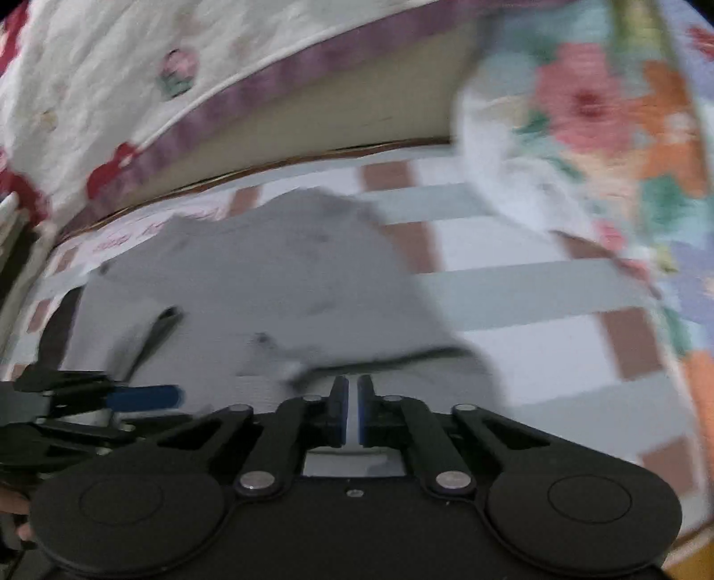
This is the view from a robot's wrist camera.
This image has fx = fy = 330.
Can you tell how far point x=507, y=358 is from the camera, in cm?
26.3 cm

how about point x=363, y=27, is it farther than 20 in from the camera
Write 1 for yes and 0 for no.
0

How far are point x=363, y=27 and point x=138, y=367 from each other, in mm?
468 mm

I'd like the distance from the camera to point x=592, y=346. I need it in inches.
9.8 in

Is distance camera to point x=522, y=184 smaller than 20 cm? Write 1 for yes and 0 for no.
0

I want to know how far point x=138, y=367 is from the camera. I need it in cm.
30.4 cm

